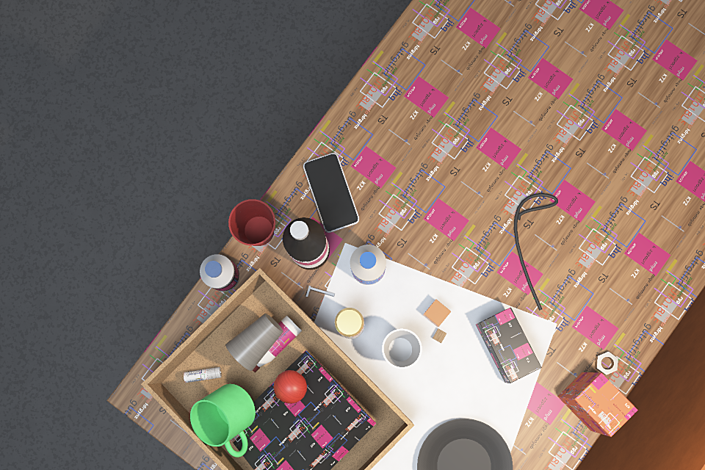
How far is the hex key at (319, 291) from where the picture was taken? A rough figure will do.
1.9 m
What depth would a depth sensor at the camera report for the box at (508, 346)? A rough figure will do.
1.8 m
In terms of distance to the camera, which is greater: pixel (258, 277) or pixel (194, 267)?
pixel (194, 267)
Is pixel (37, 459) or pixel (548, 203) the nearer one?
pixel (548, 203)
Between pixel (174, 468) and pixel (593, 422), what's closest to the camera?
pixel (593, 422)
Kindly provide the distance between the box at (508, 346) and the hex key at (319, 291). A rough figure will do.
0.4 m
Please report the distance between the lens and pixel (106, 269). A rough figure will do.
2.9 m
